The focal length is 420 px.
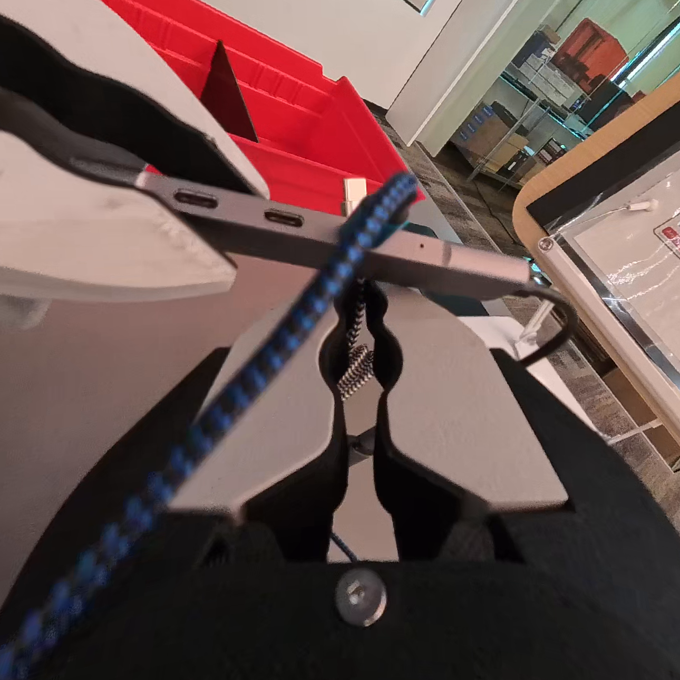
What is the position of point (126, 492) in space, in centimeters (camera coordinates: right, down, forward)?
(-3.3, 2.3, 7.1)

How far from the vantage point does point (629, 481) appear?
0.067 metres

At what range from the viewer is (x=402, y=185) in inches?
3.67

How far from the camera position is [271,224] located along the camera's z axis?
0.303ft

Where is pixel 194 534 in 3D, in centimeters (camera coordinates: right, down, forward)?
(-2.0, 2.7, 6.5)

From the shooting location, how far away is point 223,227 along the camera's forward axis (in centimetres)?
9.2

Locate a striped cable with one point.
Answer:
(355, 365)

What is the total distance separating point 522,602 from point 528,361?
0.575ft

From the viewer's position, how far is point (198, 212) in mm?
89

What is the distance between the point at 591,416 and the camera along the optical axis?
2.168 m

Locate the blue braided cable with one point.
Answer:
[189, 441]

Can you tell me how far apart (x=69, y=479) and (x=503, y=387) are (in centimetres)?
20.8

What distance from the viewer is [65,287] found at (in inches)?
3.08

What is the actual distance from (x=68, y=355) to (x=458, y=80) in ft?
11.240

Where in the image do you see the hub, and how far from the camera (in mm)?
(317, 237), 94 mm

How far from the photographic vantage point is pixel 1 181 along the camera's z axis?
0.070 metres
